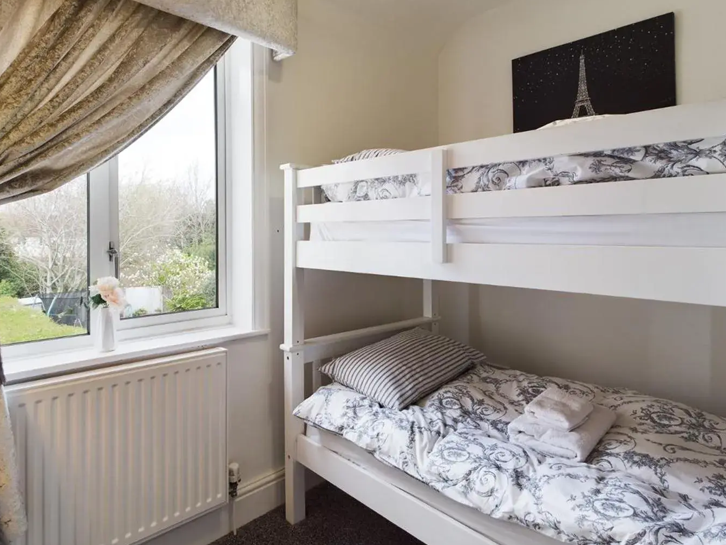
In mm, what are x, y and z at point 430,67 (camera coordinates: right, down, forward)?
(425, -1271, 2749)

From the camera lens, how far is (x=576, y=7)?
2.09 meters

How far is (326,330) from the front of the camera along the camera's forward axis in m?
2.29

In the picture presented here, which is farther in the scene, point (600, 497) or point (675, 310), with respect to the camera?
point (675, 310)

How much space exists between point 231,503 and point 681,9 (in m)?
2.80

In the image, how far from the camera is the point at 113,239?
178 cm

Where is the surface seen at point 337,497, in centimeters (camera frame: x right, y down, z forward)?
(-12, 108, 223)

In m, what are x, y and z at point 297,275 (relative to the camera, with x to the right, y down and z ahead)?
(-0.27, 0.01, 1.94)

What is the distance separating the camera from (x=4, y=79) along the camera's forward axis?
1.30 metres

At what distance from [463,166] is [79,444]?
150 cm

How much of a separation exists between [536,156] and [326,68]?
1477 mm

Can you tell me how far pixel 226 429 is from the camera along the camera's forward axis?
188 centimetres

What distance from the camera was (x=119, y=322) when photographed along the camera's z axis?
1.77 meters

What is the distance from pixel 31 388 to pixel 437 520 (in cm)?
128

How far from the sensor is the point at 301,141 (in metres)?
2.16

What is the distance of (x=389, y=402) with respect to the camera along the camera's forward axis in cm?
169

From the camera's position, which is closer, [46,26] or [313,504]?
[46,26]

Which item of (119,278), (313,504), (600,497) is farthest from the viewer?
(313,504)

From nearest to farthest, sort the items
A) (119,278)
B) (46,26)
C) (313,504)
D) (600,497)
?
1. (600,497)
2. (46,26)
3. (119,278)
4. (313,504)

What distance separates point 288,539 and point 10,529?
0.98 m

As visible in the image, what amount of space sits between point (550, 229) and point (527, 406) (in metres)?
0.67

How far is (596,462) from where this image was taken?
1.29 meters
